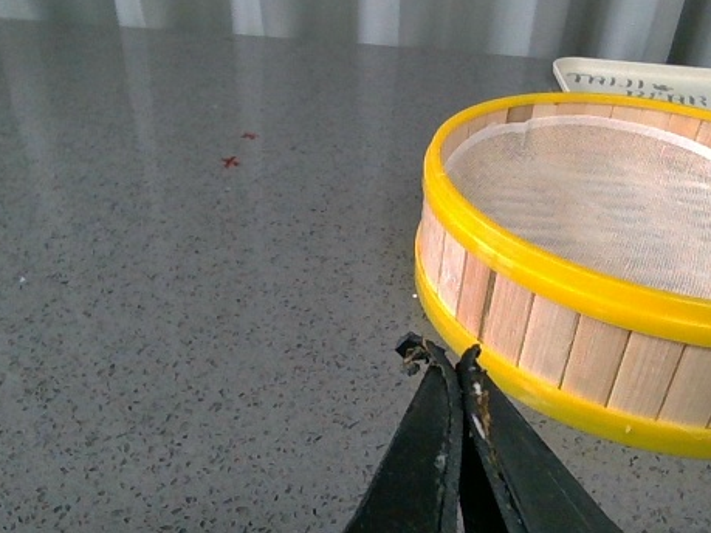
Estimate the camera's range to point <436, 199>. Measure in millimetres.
260 millimetres
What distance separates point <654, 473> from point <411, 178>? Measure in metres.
0.248 metres
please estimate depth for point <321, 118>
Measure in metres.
0.505 metres
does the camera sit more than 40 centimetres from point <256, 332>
no
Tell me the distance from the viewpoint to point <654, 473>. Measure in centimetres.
21.7 centimetres
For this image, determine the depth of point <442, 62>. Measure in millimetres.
678 millimetres
